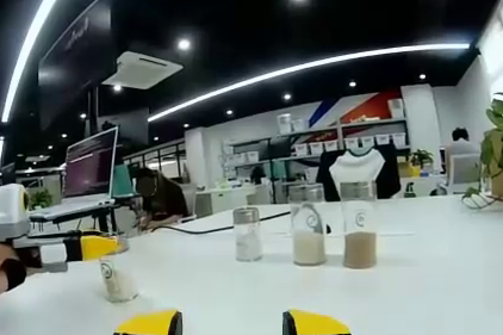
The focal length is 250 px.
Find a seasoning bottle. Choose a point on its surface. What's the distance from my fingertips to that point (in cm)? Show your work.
Where the fingertips would meet: pixel (253, 303), depth ≈ 12.8 cm
Seasoning bottle: pixel (308, 224), depth ≈ 36.0 cm
Forward = object depth - fingertip depth = 36.0 - 12.8 = 23.2 cm
Right of the fingertips ≈ 10.1 cm
Down from the fingertips ≈ -1.9 cm
Total distance = √(forward² + right² + down²) = √(23.2² + 10.1² + (-1.9)²) = 25.4 cm
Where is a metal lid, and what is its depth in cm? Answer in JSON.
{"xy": [247, 215], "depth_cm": 42.0}
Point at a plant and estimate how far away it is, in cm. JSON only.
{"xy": [421, 157], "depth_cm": 235.9}
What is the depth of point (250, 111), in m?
5.67
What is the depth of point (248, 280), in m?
0.34
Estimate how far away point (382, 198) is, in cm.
98.7
